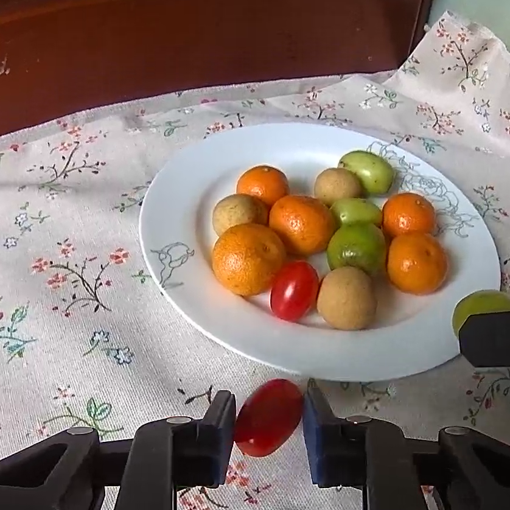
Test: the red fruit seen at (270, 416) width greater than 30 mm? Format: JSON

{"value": false}

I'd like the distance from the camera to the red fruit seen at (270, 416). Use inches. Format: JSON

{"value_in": 5.6}

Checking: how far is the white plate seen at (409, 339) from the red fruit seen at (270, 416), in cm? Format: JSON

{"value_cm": 9.0}

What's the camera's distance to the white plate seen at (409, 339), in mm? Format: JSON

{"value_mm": 203}

